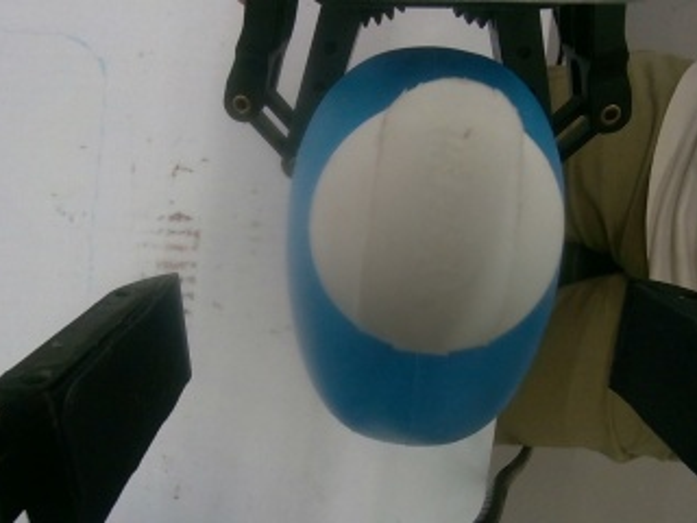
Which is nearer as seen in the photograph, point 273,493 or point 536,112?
point 536,112

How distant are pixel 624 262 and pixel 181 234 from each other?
0.411 meters

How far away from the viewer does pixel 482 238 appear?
0.087 metres

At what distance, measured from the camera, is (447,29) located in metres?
0.322

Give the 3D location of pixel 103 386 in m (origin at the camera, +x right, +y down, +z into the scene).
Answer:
(-0.036, 0.018, 0.069)

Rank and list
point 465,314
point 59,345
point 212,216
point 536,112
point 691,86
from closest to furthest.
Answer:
point 59,345 → point 465,314 → point 536,112 → point 212,216 → point 691,86

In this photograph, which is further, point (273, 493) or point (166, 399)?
point (273, 493)

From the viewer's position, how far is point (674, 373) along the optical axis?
77 mm

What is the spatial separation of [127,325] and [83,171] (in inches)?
12.11

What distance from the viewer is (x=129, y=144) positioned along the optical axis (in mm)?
332

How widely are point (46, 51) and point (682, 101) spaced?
0.507 metres

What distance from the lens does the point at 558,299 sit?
494 mm

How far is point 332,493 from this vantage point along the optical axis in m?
0.339

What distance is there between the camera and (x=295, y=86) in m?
0.327

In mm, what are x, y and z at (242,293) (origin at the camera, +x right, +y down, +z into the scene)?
(-74, 22, 334)

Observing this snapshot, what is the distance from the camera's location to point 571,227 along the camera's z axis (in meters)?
0.481

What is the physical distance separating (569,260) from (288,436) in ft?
1.221
